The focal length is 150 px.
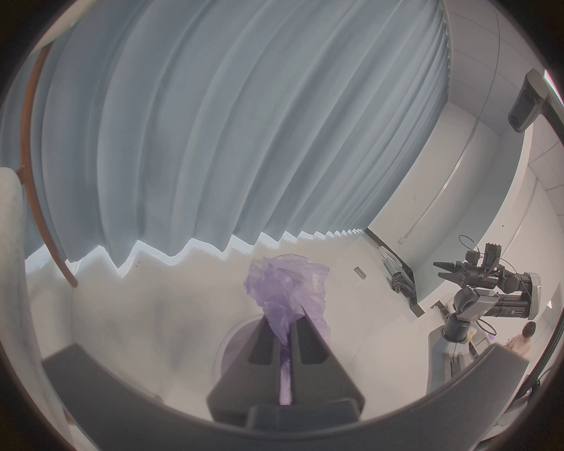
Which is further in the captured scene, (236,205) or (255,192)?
(255,192)

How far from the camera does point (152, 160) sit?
0.935ft

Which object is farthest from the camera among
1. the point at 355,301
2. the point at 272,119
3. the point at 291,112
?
the point at 355,301

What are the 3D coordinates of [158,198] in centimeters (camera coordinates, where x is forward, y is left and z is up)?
(33.3, 33.1, 7.4)

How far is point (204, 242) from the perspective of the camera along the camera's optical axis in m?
0.64

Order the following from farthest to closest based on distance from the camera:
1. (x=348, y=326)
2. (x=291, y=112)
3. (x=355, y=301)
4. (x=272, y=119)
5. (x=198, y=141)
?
(x=355, y=301), (x=348, y=326), (x=291, y=112), (x=272, y=119), (x=198, y=141)

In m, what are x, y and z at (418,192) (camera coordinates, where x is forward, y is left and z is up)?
(1.731, -1.997, 0.494)

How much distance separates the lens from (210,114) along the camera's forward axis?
0.957ft

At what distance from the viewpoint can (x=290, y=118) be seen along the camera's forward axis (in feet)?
1.54

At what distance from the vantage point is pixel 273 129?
1.266 ft

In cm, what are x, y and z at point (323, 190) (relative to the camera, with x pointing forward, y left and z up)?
(85.3, -24.1, 20.8)

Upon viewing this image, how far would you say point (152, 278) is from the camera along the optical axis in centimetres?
41.1

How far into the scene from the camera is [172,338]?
0.31m

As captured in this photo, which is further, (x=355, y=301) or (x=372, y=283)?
(x=372, y=283)

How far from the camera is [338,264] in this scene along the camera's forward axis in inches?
45.75

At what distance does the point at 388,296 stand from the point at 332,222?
2.803 ft

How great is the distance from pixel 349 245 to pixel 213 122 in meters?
1.65

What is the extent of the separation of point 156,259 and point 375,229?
268.0 centimetres

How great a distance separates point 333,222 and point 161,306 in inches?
51.38

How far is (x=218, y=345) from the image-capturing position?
36.9cm

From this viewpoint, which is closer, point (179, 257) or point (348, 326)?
point (179, 257)

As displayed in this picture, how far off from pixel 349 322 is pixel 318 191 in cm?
77.1

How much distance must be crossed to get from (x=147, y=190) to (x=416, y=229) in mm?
2819
